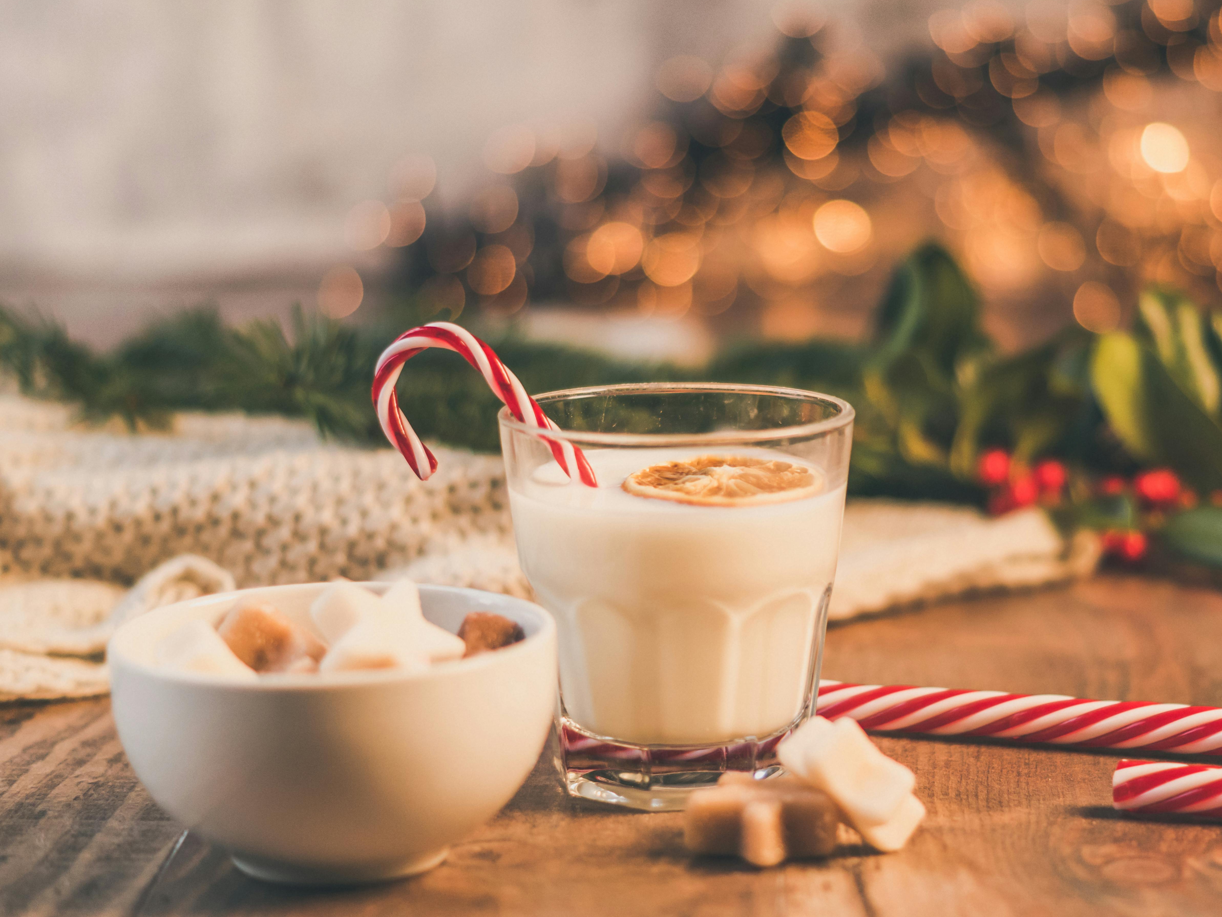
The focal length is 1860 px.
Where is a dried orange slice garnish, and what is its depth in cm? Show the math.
Location: (725, 481)
Endpoints: (624, 484), (821, 479)
Size in pixels = √((821 − 624)² + (484 − 479)²) = 197 px
Real size ≈ 4.5 cm
Distance from the camera = focal length × real size ÷ size in pixels = 1860 × 4.5 ÷ 197 = 42.5 cm
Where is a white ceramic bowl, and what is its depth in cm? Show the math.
Location: (336, 742)
Endpoints: (128, 751), (549, 727)
Size in pixels = √((549 − 128)² + (751 − 727)²) = 422 px
Real size ≈ 8.5 cm
Distance from the camera = focal length × real size ÷ size in pixels = 1860 × 8.5 ÷ 422 = 37.5 cm
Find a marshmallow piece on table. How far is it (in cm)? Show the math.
Location: (853, 775)
Endpoints: (795, 730), (915, 827)
Size in pixels = √((915 − 795)² + (827 − 730)²) = 154 px
Real size ≈ 3.3 cm
Distance from the camera = focal length × real size ÷ size in pixels = 1860 × 3.3 ÷ 154 = 39.9 cm
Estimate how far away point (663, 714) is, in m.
0.432
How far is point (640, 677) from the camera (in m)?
0.429
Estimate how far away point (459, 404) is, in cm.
59.7
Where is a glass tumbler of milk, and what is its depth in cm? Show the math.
Location: (682, 575)
Endpoints: (661, 807), (697, 386)
Size in pixels = √((697 − 661)² + (807 − 386)²) = 423 px
Real size ≈ 9.8 cm
Distance from the camera = focal length × real size ÷ size in pixels = 1860 × 9.8 ÷ 423 = 43.1 cm
